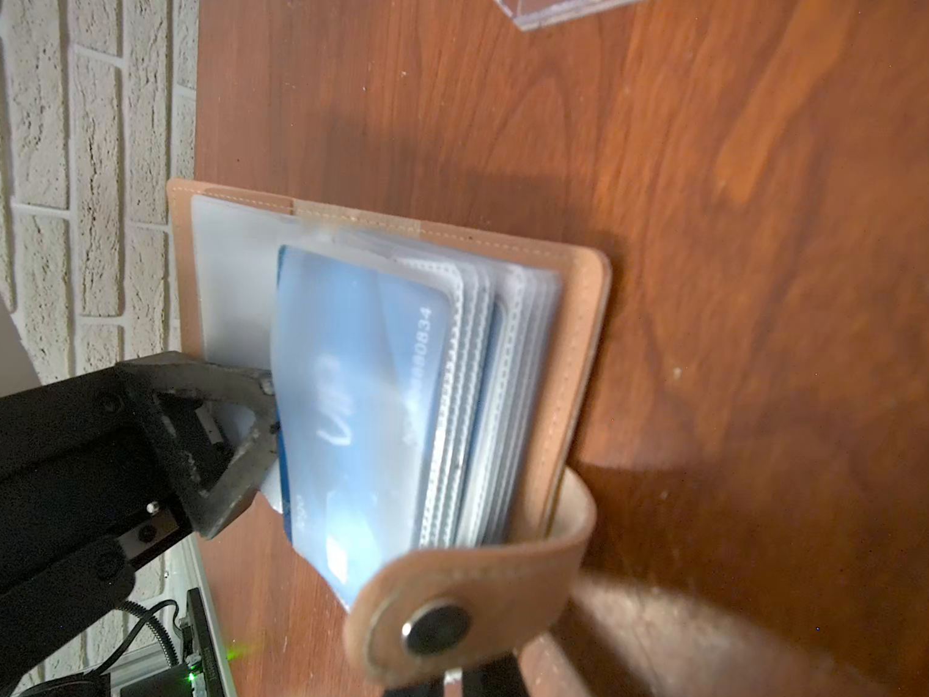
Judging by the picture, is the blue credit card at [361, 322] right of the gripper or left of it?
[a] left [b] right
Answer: a
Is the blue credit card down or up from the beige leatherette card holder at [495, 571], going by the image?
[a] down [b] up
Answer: b
